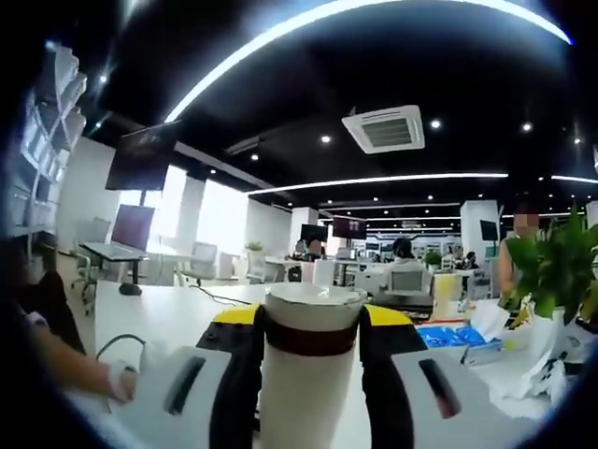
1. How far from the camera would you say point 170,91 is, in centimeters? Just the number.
189.1
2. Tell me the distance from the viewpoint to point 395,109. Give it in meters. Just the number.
1.896
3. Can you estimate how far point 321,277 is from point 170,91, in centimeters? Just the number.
316.0
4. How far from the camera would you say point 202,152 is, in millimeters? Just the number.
3596
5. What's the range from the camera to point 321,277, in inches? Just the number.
36.6
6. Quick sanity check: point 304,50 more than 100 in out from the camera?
No.
